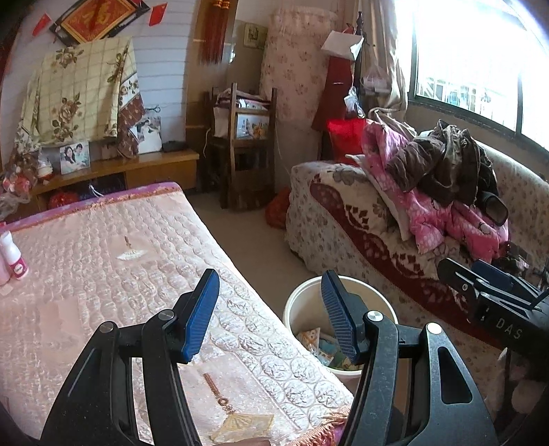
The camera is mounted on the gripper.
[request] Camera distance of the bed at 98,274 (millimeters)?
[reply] 304 millimeters
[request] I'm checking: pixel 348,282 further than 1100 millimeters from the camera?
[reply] No
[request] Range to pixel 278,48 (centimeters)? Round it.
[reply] 130 centimeters
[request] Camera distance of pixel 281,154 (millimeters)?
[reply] 1627 millimeters
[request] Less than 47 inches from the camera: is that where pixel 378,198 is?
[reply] Yes
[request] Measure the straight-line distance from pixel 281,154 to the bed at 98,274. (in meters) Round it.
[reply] 1.52 meters
